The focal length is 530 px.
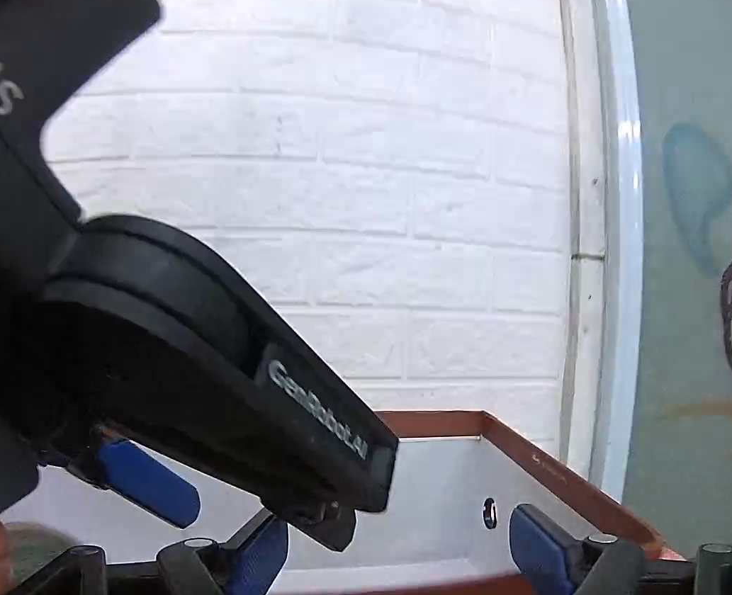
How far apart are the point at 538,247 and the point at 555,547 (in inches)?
21.10

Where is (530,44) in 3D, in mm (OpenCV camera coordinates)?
(200, -334, 596)

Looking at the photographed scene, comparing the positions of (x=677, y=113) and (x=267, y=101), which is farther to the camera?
(x=677, y=113)

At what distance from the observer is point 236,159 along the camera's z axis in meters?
0.523

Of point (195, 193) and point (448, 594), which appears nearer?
point (448, 594)

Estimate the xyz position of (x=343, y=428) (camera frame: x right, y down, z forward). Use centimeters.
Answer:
(-0.5, 2.8, 10.9)

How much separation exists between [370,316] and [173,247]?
1.531ft

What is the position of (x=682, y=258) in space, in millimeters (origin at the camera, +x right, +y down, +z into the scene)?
(423, -68, 617)

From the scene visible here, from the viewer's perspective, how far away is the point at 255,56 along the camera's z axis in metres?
0.525

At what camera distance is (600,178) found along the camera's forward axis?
59.4cm

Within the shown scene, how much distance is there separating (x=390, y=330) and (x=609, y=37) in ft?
1.596

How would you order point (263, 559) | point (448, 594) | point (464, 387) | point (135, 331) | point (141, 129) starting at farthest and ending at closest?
point (464, 387)
point (141, 129)
point (448, 594)
point (263, 559)
point (135, 331)

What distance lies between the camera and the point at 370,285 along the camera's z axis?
0.552m

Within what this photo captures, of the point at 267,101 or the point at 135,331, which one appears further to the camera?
the point at 267,101

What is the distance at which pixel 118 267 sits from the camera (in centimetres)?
8.2

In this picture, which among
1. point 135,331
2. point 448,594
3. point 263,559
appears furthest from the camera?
point 448,594

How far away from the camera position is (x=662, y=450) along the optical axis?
0.608 m

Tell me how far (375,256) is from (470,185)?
5.44 inches

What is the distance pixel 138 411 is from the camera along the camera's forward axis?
9.9 centimetres

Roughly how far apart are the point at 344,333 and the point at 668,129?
0.520m

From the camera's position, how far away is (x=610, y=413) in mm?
570

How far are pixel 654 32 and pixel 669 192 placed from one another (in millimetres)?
250

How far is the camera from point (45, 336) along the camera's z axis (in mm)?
84
